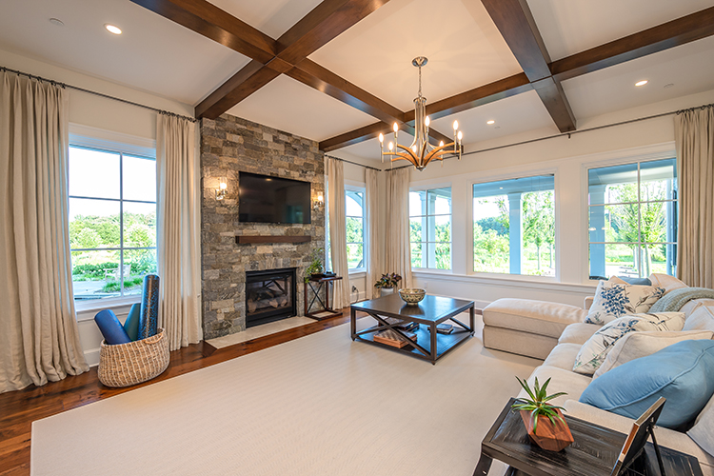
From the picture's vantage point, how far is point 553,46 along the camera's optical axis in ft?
8.07

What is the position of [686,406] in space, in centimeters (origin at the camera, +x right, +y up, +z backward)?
(115, -59, -108)

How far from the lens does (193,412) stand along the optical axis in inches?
83.7

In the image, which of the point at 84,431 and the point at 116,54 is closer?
the point at 84,431

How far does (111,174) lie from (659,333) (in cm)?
443

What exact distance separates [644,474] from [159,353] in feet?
10.4

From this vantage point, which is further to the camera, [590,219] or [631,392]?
[590,219]

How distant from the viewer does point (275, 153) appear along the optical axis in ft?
14.3

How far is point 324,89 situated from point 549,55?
6.46 ft

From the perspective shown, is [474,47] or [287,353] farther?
[287,353]

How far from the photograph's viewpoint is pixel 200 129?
3.62 metres

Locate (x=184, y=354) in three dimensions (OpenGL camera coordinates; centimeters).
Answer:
(-179, -121, -318)

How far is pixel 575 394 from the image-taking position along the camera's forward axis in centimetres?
153

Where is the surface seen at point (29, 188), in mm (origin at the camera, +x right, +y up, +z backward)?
(-2720, 407, -2551)

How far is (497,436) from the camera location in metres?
1.10

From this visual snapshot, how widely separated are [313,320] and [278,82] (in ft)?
10.1

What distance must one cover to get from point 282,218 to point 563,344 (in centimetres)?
351

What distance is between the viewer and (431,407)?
2.12m

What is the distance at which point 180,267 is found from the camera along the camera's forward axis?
11.0 ft

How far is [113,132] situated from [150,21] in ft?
4.54

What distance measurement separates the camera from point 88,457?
1.70 m

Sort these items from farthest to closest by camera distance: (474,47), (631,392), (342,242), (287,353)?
1. (342,242)
2. (287,353)
3. (474,47)
4. (631,392)

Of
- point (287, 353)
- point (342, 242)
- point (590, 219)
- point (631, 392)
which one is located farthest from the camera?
point (342, 242)
